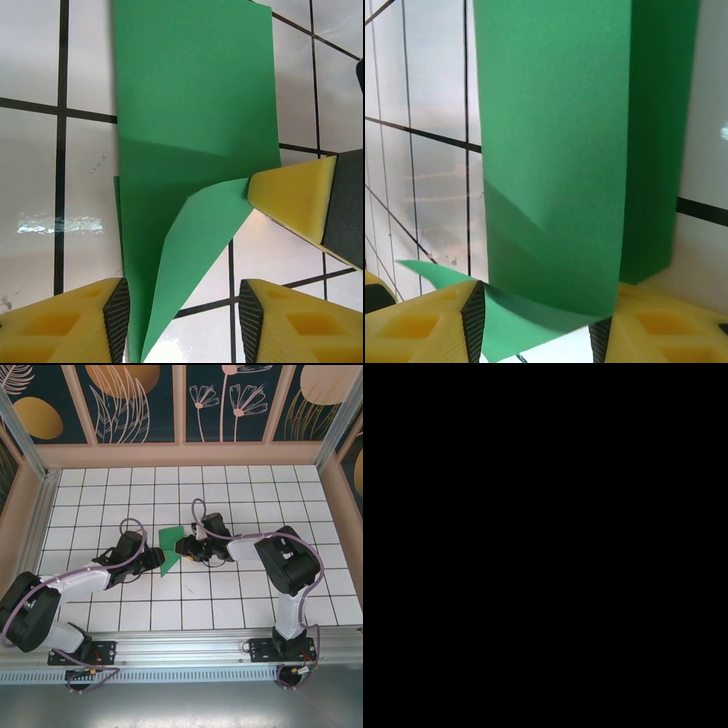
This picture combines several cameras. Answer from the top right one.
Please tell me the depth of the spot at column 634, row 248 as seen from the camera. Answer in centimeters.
Approximately 9.0 cm

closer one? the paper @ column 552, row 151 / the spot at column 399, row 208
The paper @ column 552, row 151

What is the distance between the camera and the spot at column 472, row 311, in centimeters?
Approximately 8.1 cm

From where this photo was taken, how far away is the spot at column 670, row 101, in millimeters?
Approximately 76 mm

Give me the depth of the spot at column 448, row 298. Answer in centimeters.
Approximately 7.6 cm

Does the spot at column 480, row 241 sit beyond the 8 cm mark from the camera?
Yes

